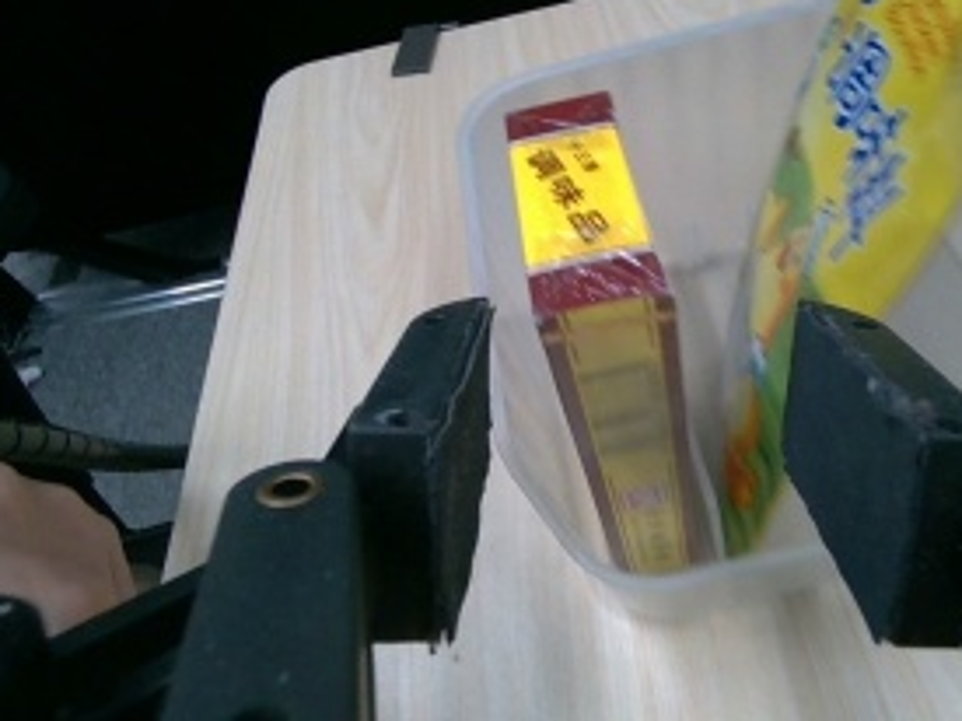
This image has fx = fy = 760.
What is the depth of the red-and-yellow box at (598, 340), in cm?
12.8
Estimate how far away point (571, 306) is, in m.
0.124
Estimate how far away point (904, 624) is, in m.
0.076
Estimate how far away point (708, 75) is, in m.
0.241
